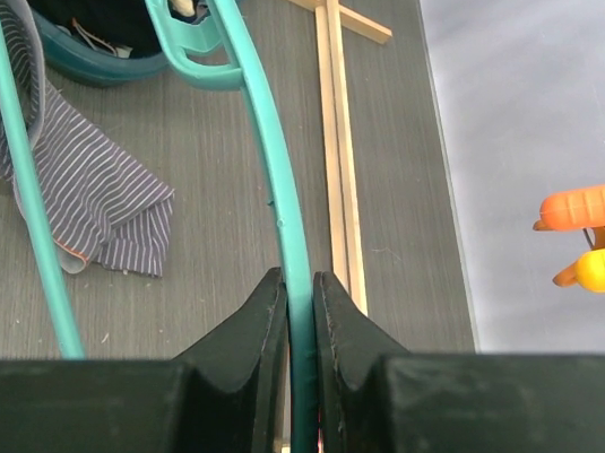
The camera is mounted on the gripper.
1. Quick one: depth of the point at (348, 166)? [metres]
Depth: 0.620m.
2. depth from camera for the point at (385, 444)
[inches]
It's roughly 1.3in from the lens.
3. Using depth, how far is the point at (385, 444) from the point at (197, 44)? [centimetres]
The distance is about 14.2cm.
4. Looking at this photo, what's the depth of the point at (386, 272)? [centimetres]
65.8cm or so.
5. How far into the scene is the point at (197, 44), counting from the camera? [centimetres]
Depth: 15.0cm.
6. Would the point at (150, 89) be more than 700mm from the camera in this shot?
no
